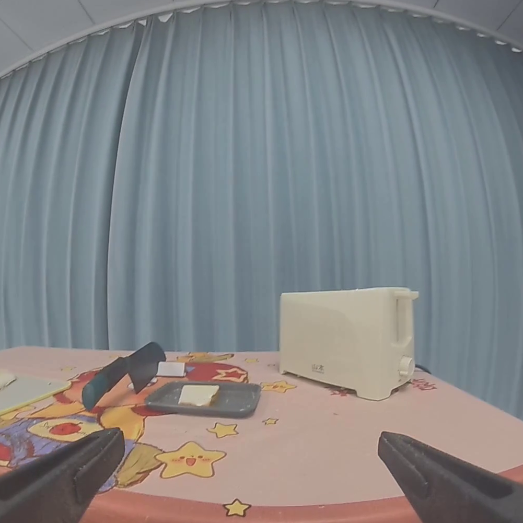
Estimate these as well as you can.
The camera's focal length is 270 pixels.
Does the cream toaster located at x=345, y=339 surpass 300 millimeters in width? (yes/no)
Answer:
No
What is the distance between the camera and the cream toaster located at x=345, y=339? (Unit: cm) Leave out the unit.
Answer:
39.7
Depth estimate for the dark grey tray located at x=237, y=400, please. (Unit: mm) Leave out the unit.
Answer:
373
